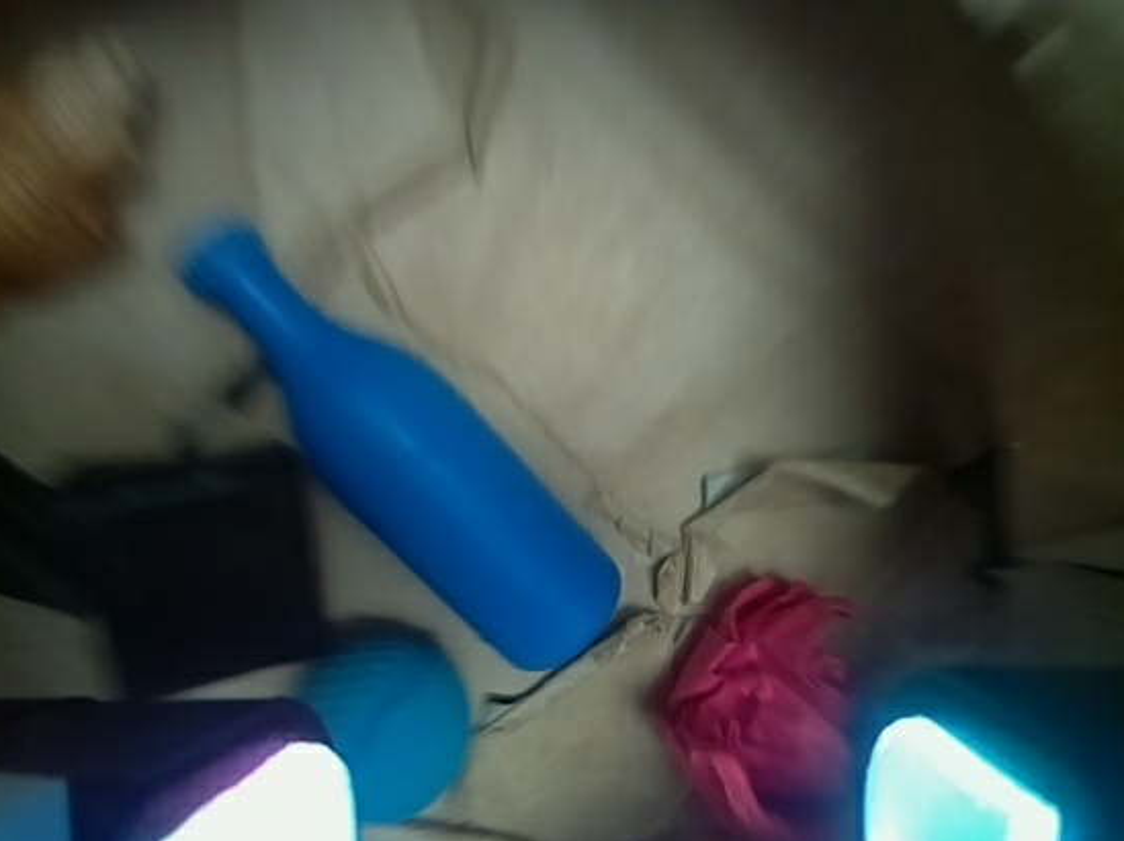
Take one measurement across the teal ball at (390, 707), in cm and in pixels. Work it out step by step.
Real span: about 4.5 cm
Edges: (348, 623), (436, 796)
Span in pixels = sqrt((436 - 348)^2 + (796 - 623)^2) = 194 px
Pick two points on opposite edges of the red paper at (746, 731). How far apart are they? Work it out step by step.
Real span: about 5.6 cm
Edges: (712, 811), (808, 588)
Span in pixels = sqrt((808 - 712)^2 + (811 - 588)^2) = 243 px
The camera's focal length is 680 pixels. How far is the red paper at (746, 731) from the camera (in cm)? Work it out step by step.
Distance = focal length * real span / span in pixels = 680 * 5.6 / 243 = 15.7 cm
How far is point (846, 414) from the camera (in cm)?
17.6
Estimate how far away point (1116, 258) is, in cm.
9.3
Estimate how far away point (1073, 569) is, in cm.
11.6
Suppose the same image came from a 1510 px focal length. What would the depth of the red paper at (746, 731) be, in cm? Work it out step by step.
Distance = focal length * real span / span in pixels = 1510 * 5.6 / 243 = 34.8 cm
